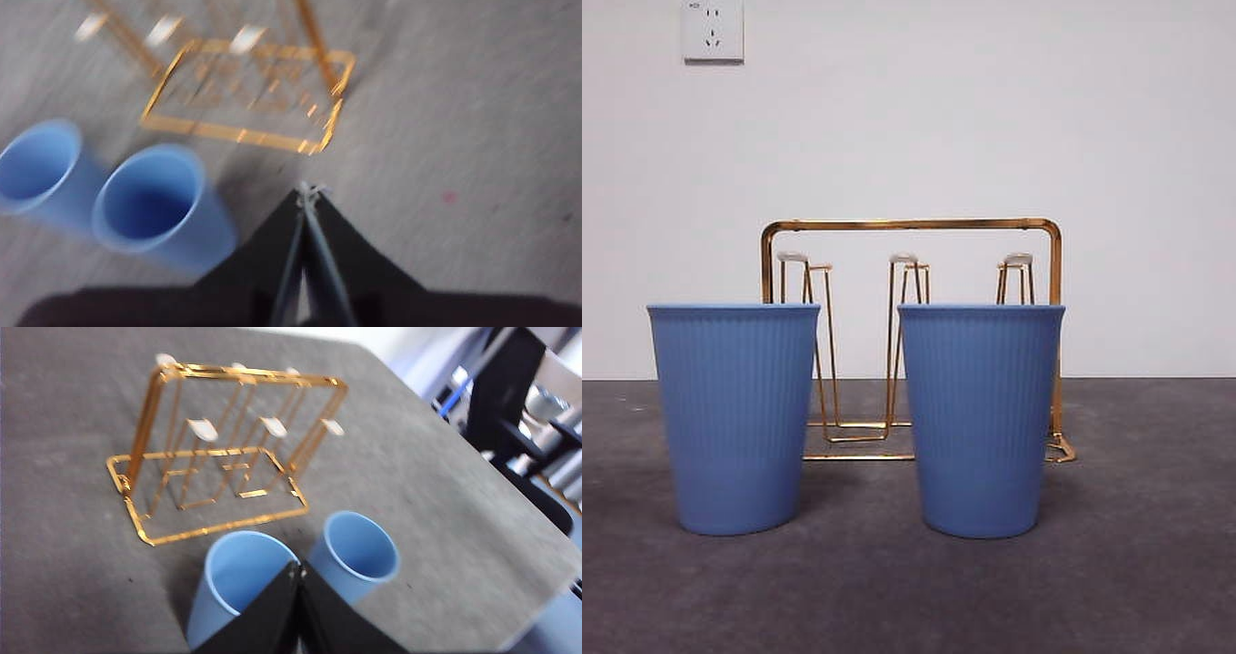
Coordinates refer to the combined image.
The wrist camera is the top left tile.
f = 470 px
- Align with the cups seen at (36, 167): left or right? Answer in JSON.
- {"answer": "left"}
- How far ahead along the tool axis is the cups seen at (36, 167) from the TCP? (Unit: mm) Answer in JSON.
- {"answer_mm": 271}
